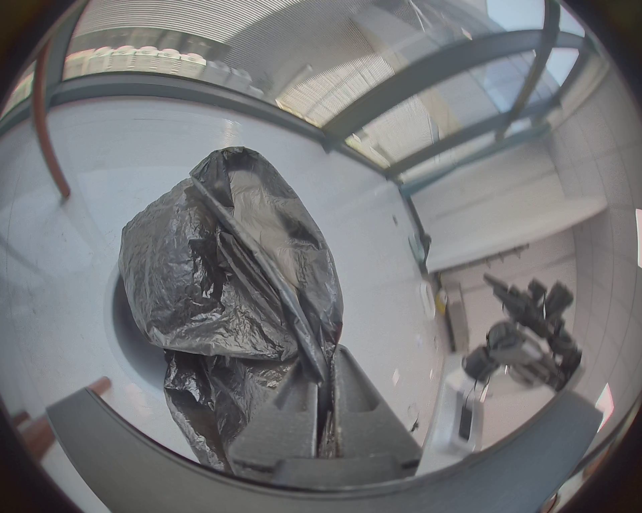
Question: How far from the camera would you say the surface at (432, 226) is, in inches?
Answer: Its depth is about 110.3 in.

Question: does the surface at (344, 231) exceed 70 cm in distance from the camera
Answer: yes

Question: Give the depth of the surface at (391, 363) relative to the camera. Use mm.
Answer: 901 mm.

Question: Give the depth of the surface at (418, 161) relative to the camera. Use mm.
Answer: It's 1873 mm away.

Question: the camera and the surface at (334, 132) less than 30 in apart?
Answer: no

